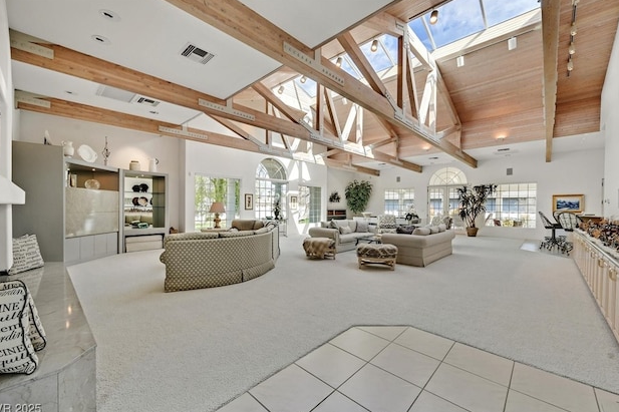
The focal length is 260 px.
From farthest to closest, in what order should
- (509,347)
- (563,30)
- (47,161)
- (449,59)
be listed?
(449,59) → (563,30) → (47,161) → (509,347)

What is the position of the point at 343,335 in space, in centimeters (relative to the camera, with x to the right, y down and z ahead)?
(32, 123, 250)

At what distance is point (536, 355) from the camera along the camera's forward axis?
2.19 metres

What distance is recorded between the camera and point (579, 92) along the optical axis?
7.22 m

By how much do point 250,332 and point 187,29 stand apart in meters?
3.40

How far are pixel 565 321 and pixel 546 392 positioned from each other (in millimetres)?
1593

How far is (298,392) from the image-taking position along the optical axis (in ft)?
5.67

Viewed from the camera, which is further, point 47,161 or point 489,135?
point 489,135

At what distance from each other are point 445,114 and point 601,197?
5.72 meters

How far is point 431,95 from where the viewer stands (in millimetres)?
7240

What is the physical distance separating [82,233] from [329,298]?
548cm

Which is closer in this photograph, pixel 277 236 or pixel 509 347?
pixel 509 347

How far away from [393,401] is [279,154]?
8.00 m

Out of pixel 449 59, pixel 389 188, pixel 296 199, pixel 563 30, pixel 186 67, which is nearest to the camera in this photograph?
pixel 186 67

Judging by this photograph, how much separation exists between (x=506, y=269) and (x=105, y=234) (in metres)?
8.66

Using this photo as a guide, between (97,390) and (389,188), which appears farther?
(389,188)

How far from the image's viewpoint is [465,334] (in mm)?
2538

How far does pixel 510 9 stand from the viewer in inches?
227

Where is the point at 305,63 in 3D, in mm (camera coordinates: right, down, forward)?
(-55, -1929, 3592)

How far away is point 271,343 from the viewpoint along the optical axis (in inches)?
91.6

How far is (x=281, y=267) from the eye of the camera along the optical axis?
5154 millimetres

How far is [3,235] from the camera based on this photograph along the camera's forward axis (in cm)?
255

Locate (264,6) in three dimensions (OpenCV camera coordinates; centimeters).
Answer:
(-48, -213, 283)
